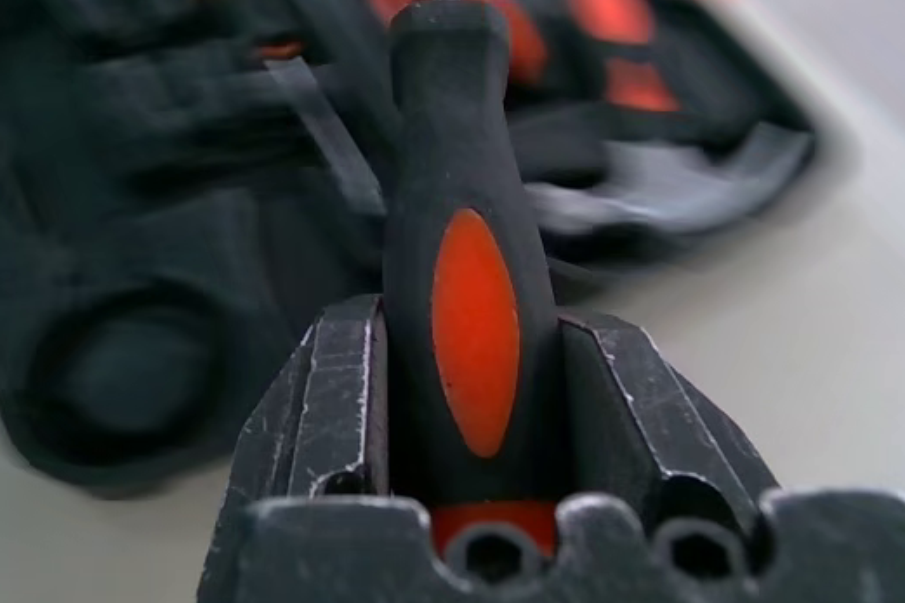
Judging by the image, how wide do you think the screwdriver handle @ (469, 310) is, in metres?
0.02 metres
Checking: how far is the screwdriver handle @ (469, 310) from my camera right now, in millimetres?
82 millimetres
